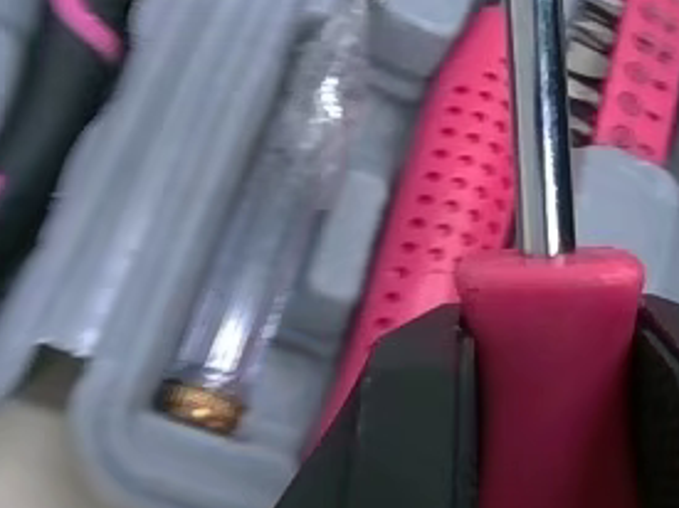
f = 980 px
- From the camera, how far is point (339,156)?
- Somewhere near 0.173 meters.
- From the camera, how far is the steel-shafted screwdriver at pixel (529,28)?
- Somewhere near 0.090 meters.
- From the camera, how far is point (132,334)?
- Somewhere near 0.151 meters.
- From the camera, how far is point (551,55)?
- Somewhere near 0.090 meters.
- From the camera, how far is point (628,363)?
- Somewhere near 0.085 meters.
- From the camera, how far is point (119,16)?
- Somewhere near 0.169 meters.
